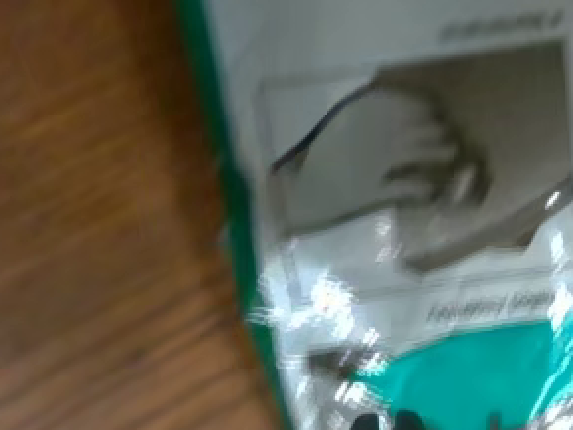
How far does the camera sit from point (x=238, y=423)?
Roughly 12.6 cm from the viewpoint.

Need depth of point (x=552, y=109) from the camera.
I'd estimate 10.4 cm.

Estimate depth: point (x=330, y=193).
10.2 cm or so.

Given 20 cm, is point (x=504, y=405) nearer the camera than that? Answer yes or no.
yes

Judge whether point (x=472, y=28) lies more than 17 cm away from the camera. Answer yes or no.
no

